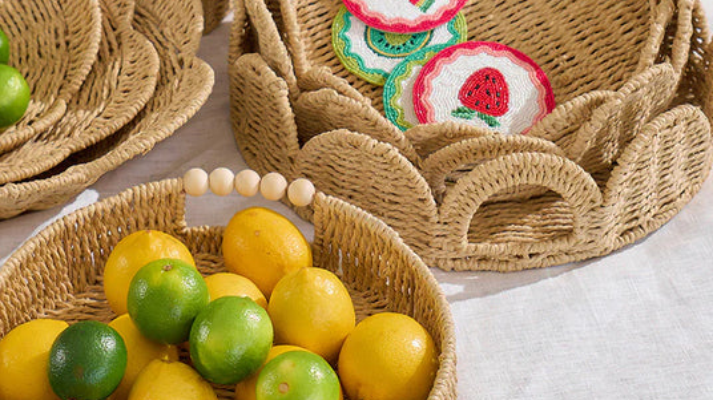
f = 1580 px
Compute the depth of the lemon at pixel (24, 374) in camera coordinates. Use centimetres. about 98.0 cm
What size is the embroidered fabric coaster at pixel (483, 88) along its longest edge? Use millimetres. about 106 mm
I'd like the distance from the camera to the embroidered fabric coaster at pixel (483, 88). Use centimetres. about 120.3 cm
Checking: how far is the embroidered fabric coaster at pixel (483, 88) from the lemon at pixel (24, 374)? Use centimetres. about 43.2 cm
